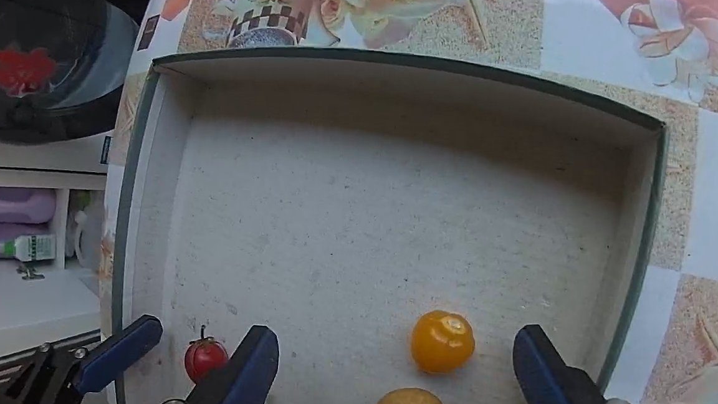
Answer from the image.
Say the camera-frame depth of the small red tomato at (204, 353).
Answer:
roughly 15.6 centimetres
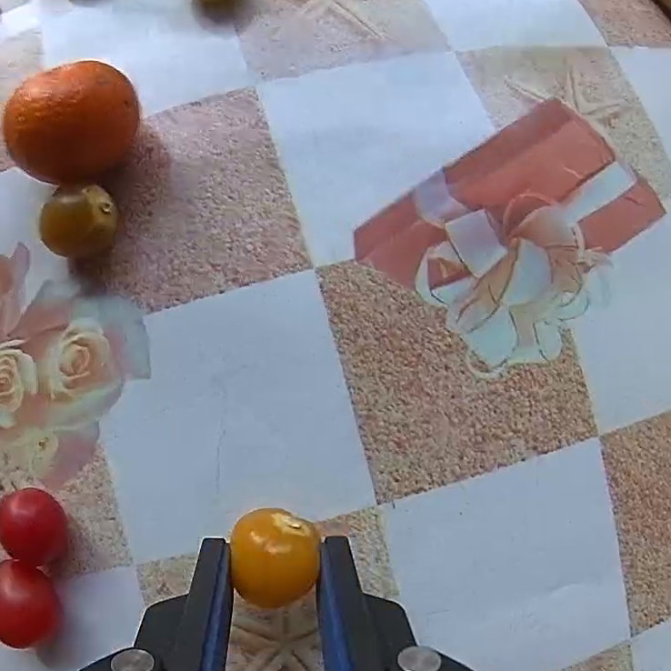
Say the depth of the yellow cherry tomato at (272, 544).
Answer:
roughly 11.2 centimetres
